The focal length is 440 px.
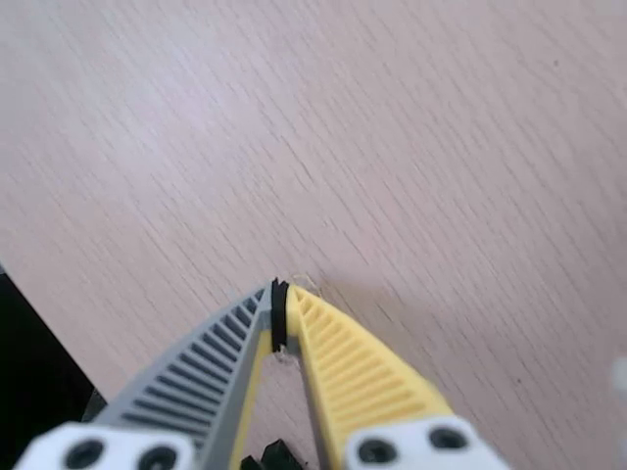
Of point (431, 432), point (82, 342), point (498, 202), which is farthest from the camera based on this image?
point (82, 342)

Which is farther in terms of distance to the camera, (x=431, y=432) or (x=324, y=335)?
(x=324, y=335)

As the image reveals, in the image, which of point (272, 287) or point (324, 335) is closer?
point (324, 335)

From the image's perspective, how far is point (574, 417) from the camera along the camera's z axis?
5.29 inches

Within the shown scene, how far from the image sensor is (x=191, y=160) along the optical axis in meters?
0.136

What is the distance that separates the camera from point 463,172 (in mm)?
126

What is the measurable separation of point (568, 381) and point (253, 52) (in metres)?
0.134

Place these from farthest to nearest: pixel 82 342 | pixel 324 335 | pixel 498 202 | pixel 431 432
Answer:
pixel 82 342, pixel 498 202, pixel 324 335, pixel 431 432

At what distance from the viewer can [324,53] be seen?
125mm

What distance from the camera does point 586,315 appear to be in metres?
0.128

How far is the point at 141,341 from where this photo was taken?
15.1cm

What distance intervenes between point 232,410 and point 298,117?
81 mm

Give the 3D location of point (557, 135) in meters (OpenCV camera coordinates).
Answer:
(0.069, -0.025, 0.121)

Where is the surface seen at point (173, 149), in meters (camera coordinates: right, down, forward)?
(-0.039, -0.025, 0.137)

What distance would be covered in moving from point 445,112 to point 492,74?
0.049 ft

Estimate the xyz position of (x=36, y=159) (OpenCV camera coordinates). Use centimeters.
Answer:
(-8.5, -2.3, 14.3)

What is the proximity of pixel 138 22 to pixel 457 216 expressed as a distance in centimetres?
10.9

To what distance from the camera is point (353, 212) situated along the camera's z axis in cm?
13.2

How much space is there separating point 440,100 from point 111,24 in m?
0.098

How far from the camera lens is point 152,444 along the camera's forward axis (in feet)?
0.229

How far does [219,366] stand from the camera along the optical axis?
0.095 m

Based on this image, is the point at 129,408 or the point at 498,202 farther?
the point at 498,202

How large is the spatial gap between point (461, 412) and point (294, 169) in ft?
0.298
